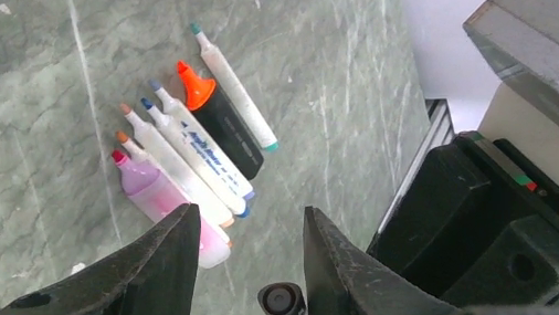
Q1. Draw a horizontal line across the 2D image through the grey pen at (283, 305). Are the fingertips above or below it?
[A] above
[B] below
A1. A

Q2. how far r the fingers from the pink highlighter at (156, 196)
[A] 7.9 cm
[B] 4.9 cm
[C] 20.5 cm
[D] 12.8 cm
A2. D

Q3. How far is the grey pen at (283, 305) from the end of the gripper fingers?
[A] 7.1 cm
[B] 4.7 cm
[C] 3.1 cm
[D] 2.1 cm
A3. C

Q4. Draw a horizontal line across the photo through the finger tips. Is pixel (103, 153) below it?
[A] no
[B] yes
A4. A

